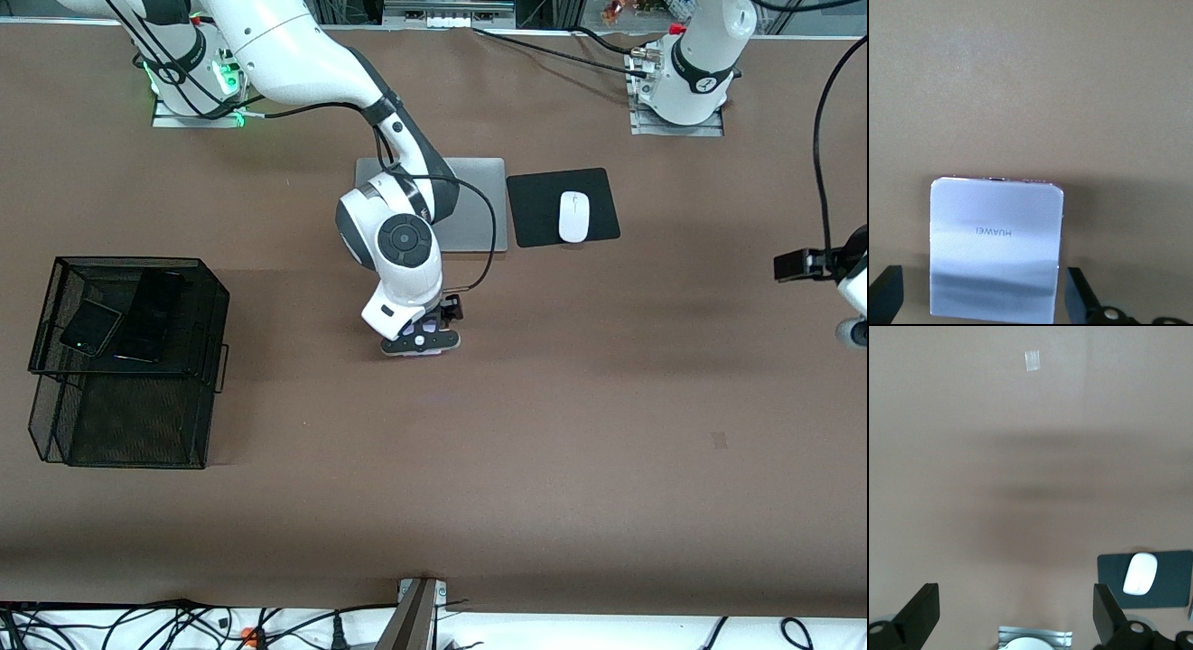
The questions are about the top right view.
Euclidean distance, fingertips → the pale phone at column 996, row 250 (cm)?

Something like 1.9 cm.

